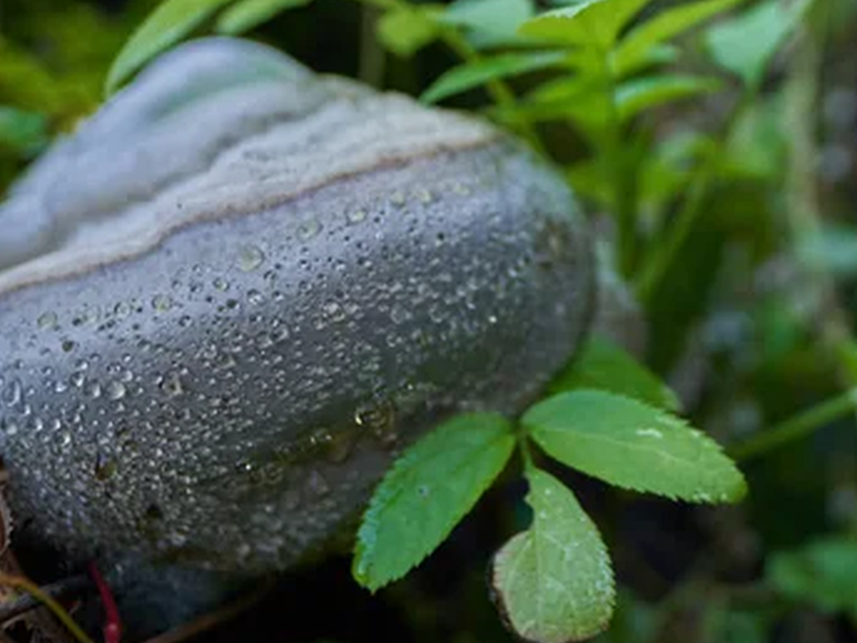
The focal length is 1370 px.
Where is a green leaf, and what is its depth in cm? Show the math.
Position in the image: (634, 447)
Endpoints: (529, 412), (743, 484)
Size in pixels = √((743 - 529)² + (484 - 412)²) = 226 px
True size ≈ 3.8 cm
Depth = focal length × true size / size in pixels = 1370 × 3.8 / 226 = 23.0 cm
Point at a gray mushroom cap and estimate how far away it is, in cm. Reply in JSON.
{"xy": [237, 312], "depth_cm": 23.6}
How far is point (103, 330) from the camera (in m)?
0.240
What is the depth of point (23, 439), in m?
0.245
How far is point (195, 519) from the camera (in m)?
0.245
